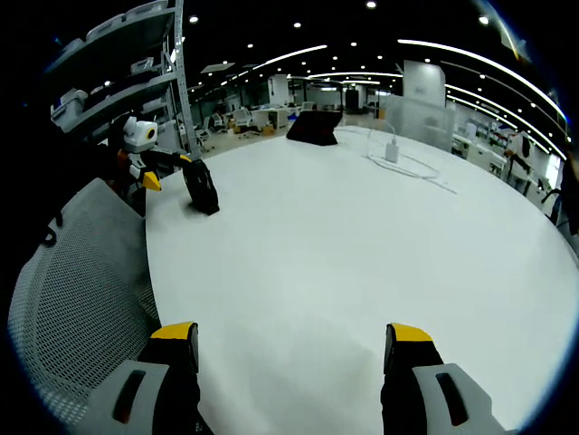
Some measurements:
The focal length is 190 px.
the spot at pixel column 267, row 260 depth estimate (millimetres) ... 221
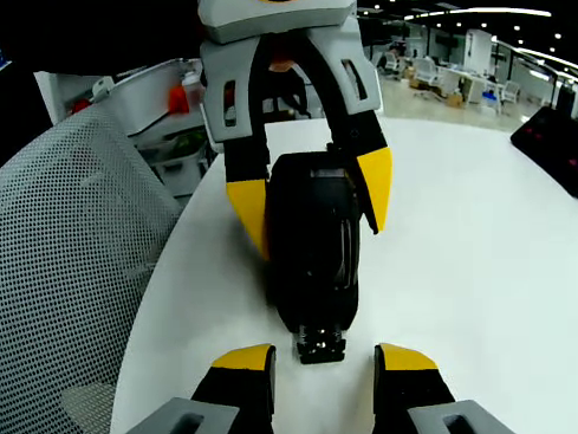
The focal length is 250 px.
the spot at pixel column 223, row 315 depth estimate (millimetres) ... 159
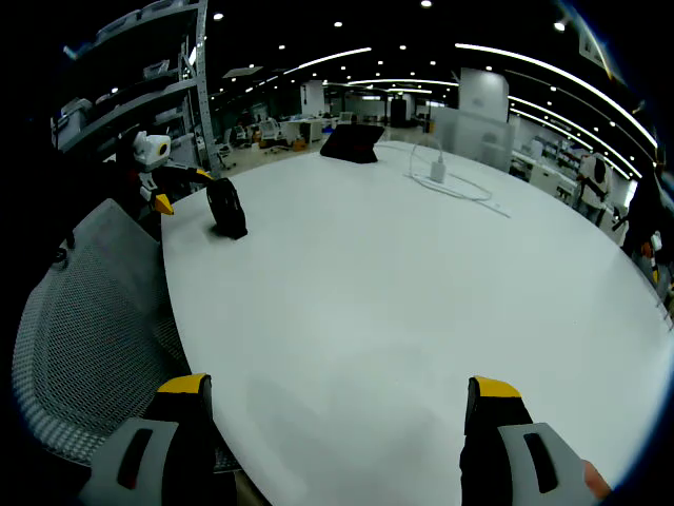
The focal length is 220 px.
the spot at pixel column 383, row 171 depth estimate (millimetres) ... 556
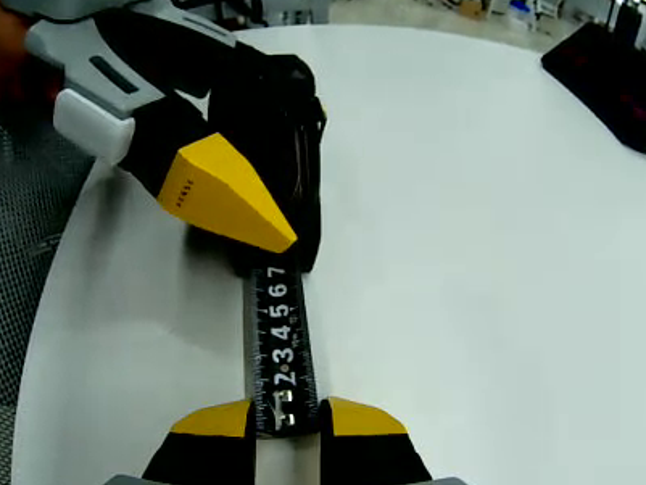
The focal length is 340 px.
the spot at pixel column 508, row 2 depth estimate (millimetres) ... 2968
